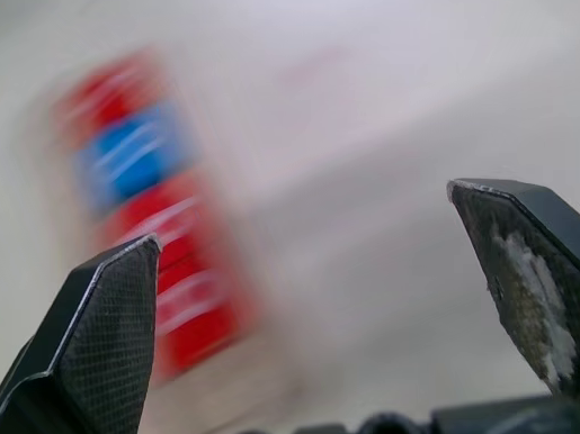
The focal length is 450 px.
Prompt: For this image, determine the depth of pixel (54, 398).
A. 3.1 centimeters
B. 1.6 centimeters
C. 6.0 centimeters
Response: C

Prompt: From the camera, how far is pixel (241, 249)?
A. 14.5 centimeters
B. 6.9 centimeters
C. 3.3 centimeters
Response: A

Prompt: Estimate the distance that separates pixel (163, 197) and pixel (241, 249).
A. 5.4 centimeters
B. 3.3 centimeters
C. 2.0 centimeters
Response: B

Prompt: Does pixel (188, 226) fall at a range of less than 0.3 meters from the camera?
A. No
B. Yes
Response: B

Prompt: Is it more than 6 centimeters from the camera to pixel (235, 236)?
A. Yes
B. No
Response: A

